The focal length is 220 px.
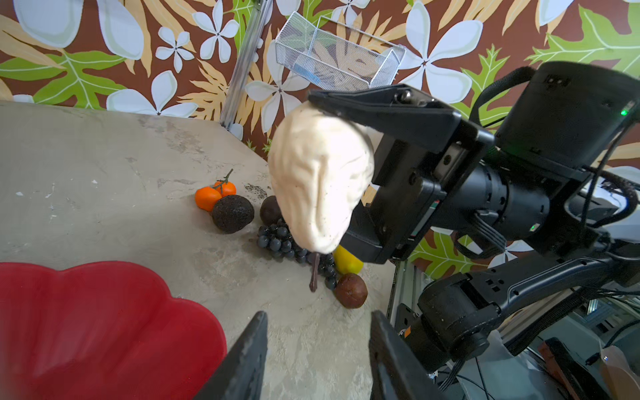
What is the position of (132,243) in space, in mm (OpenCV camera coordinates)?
(-242, 56, 291)

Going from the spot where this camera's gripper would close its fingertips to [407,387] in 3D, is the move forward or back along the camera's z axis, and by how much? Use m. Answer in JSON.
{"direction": "back", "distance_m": 0.035}

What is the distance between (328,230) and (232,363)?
69mm

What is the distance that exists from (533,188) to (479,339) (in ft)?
0.673

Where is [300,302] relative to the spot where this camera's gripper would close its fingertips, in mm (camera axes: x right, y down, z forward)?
(-28, 101, 256)

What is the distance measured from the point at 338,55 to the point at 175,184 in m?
0.512

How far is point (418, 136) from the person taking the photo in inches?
4.76

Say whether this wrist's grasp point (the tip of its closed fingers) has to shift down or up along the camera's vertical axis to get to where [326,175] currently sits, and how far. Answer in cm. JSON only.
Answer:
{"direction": "up", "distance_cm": 6.2}

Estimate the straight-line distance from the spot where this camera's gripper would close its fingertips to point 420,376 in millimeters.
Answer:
43

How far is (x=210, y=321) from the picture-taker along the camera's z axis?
21.6 cm

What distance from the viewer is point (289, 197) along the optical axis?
0.416 feet

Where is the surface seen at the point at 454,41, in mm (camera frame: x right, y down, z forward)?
(304, -327, 504)

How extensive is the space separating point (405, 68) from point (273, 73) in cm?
40.2

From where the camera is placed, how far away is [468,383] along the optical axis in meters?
0.389

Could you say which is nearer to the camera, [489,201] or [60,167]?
[489,201]

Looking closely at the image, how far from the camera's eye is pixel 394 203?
0.517 feet

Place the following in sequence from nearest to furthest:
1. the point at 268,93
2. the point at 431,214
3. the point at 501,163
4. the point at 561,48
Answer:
the point at 431,214 → the point at 501,163 → the point at 561,48 → the point at 268,93

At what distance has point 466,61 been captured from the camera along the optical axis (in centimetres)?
50.2

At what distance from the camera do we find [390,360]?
70mm

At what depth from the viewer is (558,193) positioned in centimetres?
17.7

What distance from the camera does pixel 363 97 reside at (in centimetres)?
14.3

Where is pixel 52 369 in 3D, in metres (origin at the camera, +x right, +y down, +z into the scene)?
(-0.211, 0.128, 0.178)

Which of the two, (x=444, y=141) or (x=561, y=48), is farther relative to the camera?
(x=561, y=48)

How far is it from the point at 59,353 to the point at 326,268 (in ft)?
1.043

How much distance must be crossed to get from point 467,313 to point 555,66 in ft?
0.871

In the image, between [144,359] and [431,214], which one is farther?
[144,359]

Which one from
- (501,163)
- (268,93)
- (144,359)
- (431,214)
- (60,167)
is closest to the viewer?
(431,214)
